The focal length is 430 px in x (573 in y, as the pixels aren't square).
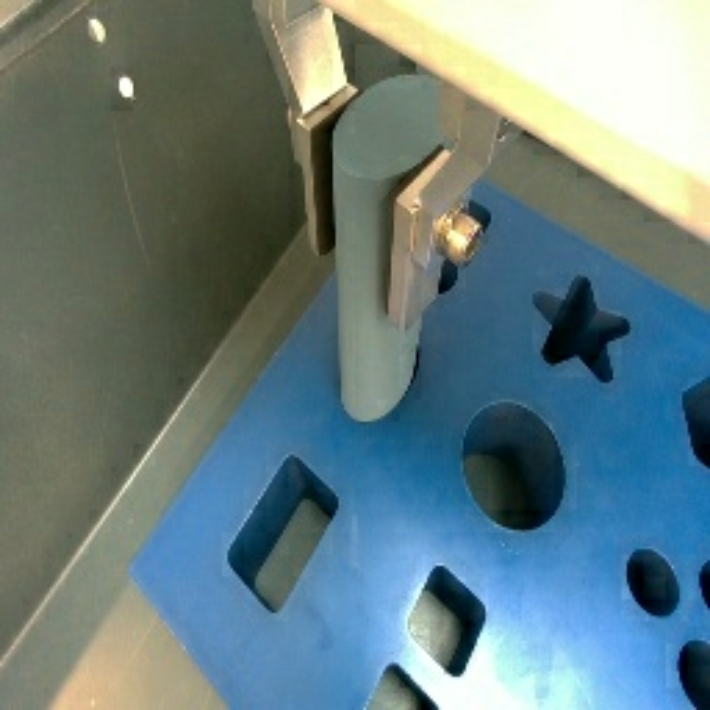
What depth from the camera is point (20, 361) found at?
0.189 meters

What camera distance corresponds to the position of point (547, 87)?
6.6 centimetres

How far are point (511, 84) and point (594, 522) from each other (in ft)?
0.504

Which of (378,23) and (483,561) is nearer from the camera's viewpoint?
(378,23)

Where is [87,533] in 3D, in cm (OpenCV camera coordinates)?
(-14.0, 7.2, 23.1)

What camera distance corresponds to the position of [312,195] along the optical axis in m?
0.137

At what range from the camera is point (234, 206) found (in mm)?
260

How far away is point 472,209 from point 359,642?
180 mm

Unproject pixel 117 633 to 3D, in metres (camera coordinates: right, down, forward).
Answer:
(-0.114, 0.104, 0.212)

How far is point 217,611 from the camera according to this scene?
16.9cm

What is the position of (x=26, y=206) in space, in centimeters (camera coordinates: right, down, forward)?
(-13.3, -4.6, 17.8)

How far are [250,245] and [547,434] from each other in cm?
19.0

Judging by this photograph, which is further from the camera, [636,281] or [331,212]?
[636,281]

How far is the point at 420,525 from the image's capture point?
177 millimetres

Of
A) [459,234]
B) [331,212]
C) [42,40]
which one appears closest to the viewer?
[459,234]

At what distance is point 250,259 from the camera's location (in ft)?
0.914

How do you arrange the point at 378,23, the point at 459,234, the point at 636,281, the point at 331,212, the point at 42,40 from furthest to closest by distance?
the point at 636,281 → the point at 42,40 → the point at 331,212 → the point at 459,234 → the point at 378,23

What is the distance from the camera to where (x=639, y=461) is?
0.182 meters

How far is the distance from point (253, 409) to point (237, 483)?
0.027m

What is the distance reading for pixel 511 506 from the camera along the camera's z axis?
0.224 meters

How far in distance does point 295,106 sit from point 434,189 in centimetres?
4.6

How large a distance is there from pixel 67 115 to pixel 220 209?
8.5cm

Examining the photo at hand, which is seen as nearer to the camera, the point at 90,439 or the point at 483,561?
the point at 483,561
